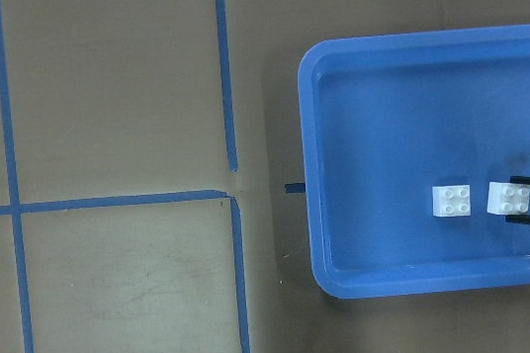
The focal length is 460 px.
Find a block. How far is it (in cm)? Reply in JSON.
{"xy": [451, 199], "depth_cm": 48.1}
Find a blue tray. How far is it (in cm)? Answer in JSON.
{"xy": [407, 114], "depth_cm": 49.5}
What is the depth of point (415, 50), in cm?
47.1
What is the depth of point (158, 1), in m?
0.49
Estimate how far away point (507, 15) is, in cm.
49.1
